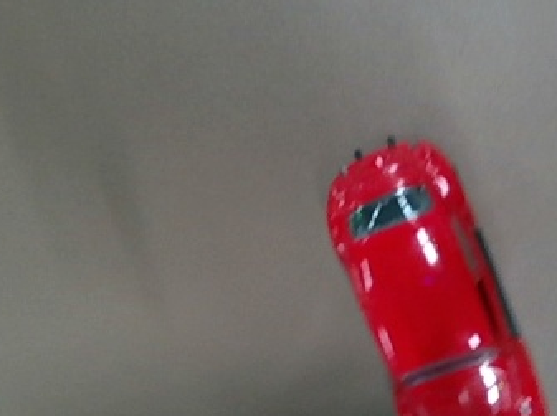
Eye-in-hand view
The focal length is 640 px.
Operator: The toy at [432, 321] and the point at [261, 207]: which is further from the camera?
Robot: the point at [261, 207]
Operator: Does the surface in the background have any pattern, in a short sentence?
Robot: No, it looks plain, with just some soft darker shading.
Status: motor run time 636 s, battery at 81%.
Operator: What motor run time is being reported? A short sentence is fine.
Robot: The reported motor run time is 636 s.
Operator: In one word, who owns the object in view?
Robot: Unknown
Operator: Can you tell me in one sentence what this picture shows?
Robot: A shiny red toy car, seen from above and partly cut off at the bottom edge, sits on a plain greyish-brown surface.
